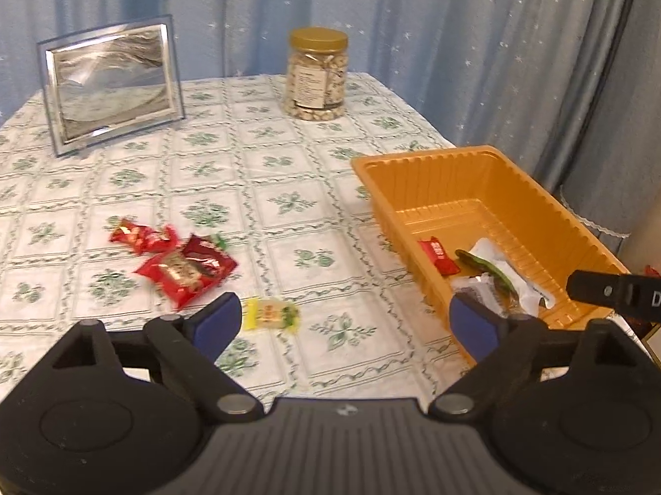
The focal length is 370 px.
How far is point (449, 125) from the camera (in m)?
1.033
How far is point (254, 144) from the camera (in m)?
0.516
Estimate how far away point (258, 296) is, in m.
0.319
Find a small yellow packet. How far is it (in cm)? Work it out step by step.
Location: (271, 314)
Endpoints: (271, 297), (271, 329)
Size in the image = 329 − 297 = 32 px
Actual size ≈ 2.7 cm
Depth = focal length × actual size / size in the image = 370 × 2.7 / 32 = 31.2 cm
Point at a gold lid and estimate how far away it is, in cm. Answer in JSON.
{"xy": [318, 40], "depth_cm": 52.6}
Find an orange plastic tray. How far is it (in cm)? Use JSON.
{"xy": [531, 186], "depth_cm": 40.4}
